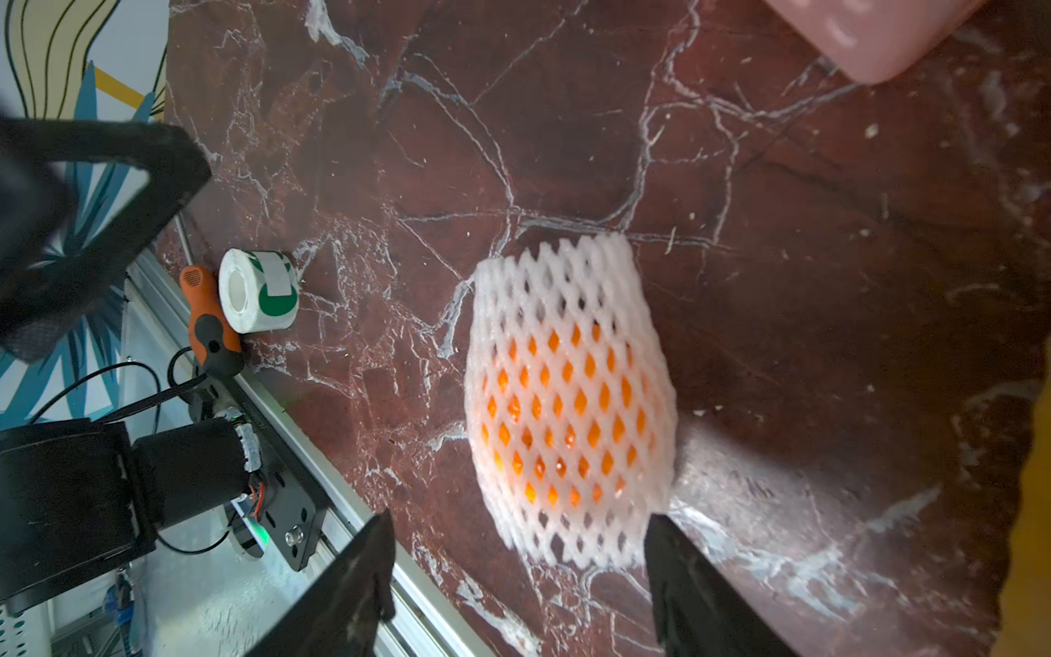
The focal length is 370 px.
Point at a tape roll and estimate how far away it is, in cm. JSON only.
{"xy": [257, 277], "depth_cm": 24.1}
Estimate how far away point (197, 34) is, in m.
0.30
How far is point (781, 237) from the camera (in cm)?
11.8
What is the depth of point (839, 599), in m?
0.12
